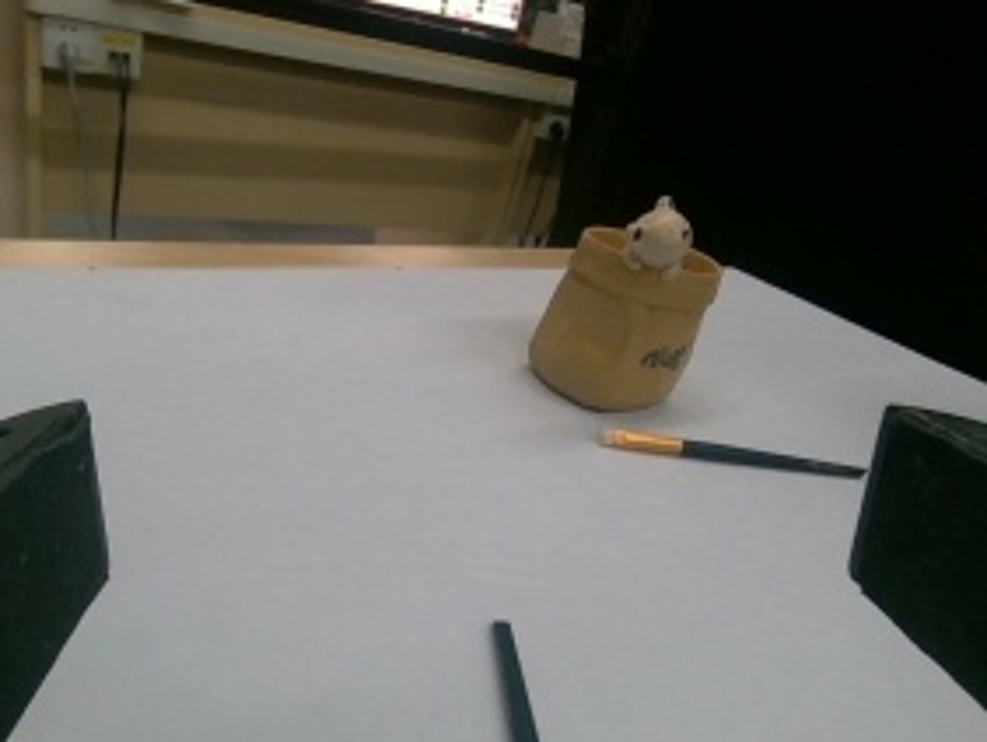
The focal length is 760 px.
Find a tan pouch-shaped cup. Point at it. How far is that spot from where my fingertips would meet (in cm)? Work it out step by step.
Where the fingertips would meet: pixel (466, 433), depth ≈ 11.2 cm
Tan pouch-shaped cup: pixel (624, 316), depth ≈ 36.6 cm
Forward = object depth - fingertip depth = 36.6 - 11.2 = 25.4 cm
Right of the fingertips ≈ 9.9 cm
Down from the fingertips ≈ -5.2 cm
Distance = sqrt(forward^2 + right^2 + down^2) = sqrt(25.4^2 + 9.9^2 + (-5.2)^2) = 27.8 cm
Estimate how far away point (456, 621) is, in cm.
23.5
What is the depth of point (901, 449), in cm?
9.1
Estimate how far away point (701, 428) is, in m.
0.400
